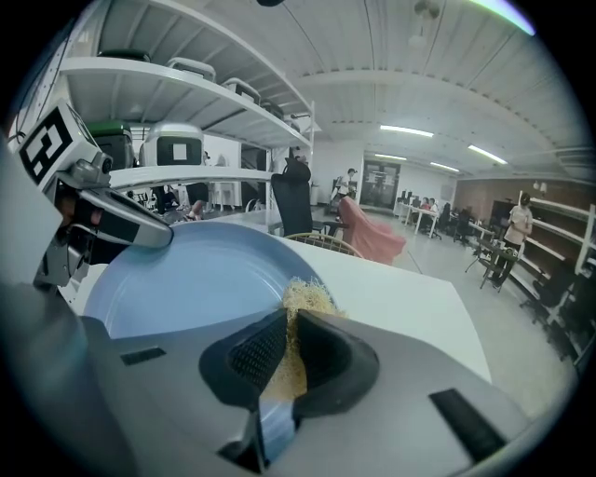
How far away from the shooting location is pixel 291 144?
4.651 ft

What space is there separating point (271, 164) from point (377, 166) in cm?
473.1

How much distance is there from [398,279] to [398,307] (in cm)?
9.5

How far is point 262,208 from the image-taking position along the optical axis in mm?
2008

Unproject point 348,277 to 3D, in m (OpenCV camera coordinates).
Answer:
(0.119, 0.076, 0.287)

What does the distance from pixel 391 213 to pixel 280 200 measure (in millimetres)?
5603

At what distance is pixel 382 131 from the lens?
2990mm

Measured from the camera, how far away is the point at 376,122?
2.59 meters

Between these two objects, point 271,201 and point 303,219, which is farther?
point 271,201

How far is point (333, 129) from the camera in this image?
138.29 inches

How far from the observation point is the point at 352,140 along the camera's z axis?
3934 millimetres

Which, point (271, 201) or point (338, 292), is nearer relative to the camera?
point (338, 292)

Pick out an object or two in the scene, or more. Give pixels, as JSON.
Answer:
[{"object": "sponge", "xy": [306, 301]}]

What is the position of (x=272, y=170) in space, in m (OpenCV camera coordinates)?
(-0.273, -0.944, 1.759)

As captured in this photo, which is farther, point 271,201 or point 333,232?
point 271,201

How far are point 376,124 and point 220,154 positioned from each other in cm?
414.9

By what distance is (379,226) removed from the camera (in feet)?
4.61

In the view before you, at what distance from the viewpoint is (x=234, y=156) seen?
3.19 meters
